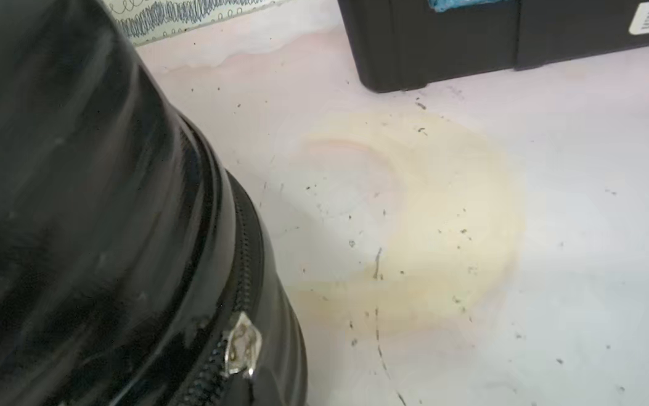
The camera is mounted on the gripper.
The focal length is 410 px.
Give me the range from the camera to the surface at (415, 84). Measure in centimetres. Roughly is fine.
30
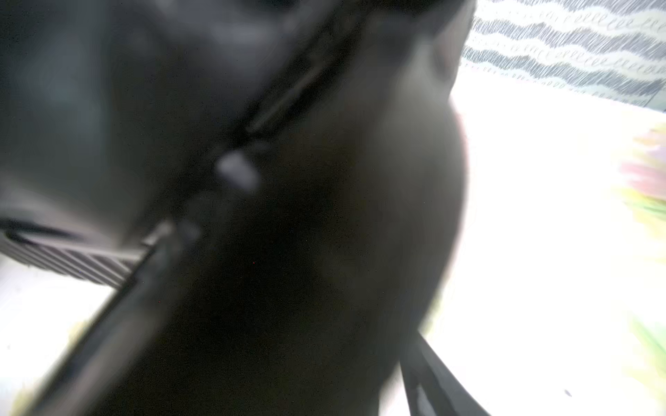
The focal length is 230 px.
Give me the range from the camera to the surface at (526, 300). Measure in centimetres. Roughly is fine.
19
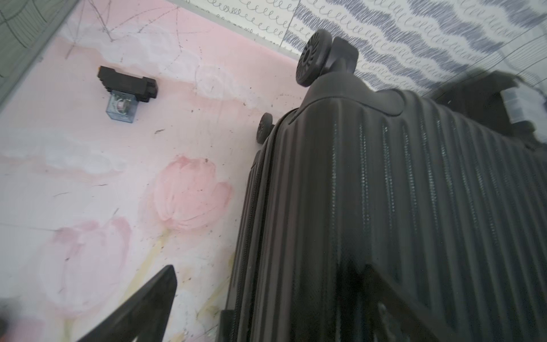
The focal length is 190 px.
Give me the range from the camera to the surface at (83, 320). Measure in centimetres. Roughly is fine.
21
